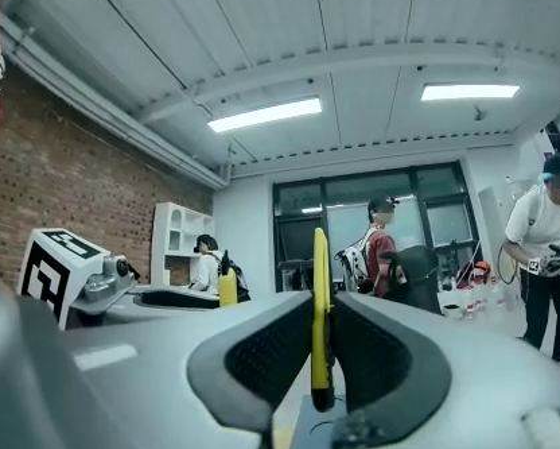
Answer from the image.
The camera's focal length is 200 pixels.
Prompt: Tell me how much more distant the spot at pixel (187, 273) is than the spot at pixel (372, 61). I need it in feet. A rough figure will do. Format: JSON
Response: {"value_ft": 6}

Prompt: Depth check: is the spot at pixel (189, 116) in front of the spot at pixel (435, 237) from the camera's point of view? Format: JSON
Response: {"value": true}

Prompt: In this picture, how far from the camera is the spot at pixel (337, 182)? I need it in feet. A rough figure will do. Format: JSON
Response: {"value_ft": 11}

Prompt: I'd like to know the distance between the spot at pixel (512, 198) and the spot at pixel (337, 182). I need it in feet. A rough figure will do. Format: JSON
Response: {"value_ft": 9}

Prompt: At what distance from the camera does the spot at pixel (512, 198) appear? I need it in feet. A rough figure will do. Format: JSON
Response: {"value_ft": 5}

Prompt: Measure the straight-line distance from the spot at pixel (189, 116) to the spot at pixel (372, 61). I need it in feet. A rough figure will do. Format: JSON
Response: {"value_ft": 7}

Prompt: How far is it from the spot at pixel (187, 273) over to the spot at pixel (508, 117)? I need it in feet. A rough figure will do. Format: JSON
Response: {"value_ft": 18}

